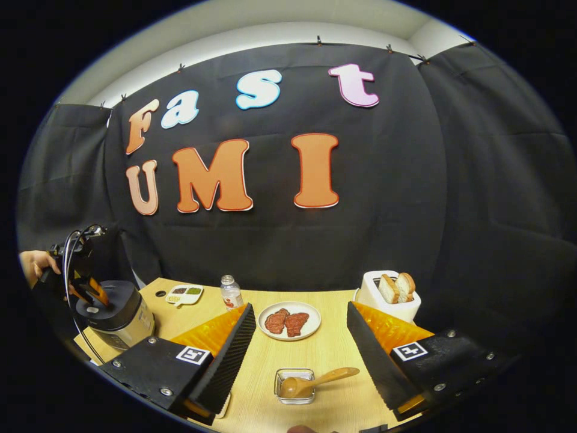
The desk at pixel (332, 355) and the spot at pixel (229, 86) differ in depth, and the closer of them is the desk at pixel (332, 355).
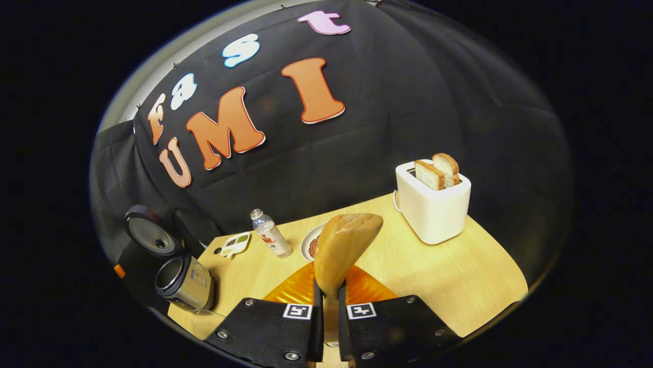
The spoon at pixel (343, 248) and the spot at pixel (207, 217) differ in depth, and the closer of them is the spoon at pixel (343, 248).
